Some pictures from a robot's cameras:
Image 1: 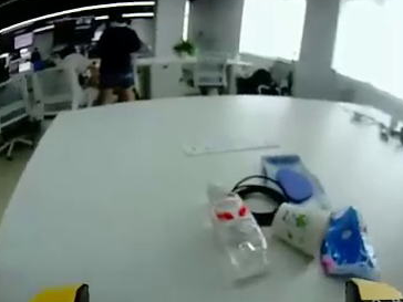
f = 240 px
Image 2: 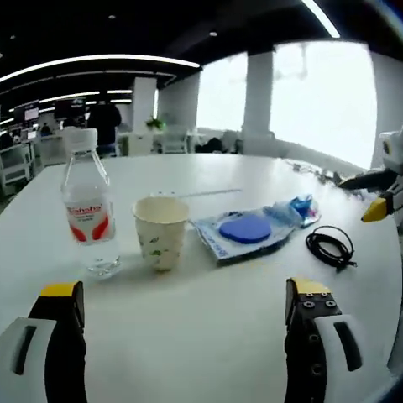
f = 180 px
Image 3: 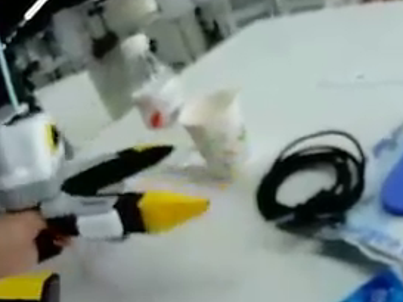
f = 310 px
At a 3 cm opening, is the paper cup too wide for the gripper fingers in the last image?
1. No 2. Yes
2
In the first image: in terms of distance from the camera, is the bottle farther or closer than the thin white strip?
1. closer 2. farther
1
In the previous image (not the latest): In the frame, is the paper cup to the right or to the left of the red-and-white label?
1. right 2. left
1
